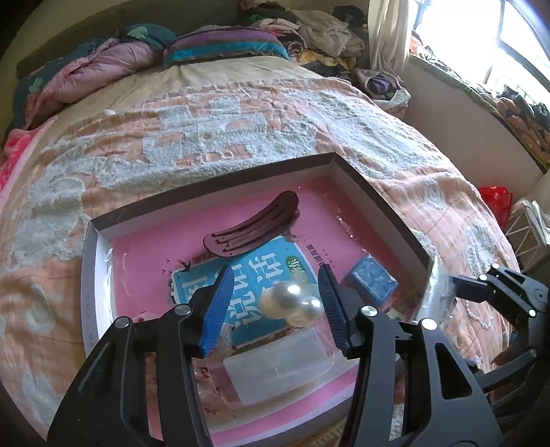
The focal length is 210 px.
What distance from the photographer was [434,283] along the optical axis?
13.0 cm

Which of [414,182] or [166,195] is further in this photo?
[414,182]

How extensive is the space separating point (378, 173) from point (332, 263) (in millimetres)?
179

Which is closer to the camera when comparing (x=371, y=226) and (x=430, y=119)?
(x=371, y=226)

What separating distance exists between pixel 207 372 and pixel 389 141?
46.3cm

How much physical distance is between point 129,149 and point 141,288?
9.93 inches

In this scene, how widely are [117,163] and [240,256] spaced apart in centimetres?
26.3

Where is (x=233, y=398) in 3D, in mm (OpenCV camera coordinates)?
(-28, 123, 105)

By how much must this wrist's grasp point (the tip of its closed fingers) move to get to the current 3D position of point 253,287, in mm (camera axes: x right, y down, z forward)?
(-18, 23, 42)

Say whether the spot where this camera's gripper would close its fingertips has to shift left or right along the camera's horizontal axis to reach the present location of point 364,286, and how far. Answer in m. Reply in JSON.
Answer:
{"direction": "right", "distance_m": 0.074}

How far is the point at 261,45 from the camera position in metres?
0.775

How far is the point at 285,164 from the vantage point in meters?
0.234

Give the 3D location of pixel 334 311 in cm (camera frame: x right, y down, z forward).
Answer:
(2.6, 4.1, 8.5)

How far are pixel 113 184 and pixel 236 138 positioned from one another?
0.204 m

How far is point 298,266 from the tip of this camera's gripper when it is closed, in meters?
0.062

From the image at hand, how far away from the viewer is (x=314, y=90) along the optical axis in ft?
1.663

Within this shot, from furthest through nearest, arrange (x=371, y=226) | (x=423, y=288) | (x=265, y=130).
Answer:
(x=265, y=130) → (x=371, y=226) → (x=423, y=288)

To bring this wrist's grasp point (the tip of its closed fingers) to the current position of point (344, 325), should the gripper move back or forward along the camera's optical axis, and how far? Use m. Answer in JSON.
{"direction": "back", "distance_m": 0.059}

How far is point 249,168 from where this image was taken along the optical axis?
22.2cm

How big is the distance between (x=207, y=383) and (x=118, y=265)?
0.146 meters

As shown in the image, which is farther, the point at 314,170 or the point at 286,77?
the point at 286,77

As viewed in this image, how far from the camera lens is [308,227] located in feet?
0.721

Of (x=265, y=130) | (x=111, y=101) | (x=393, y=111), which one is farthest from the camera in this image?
(x=393, y=111)

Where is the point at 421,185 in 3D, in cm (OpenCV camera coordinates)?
(23.3, -5.4, 27.3)

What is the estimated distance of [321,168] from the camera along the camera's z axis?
257 mm

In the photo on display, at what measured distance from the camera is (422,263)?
0.170 metres

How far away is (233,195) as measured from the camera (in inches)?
8.85
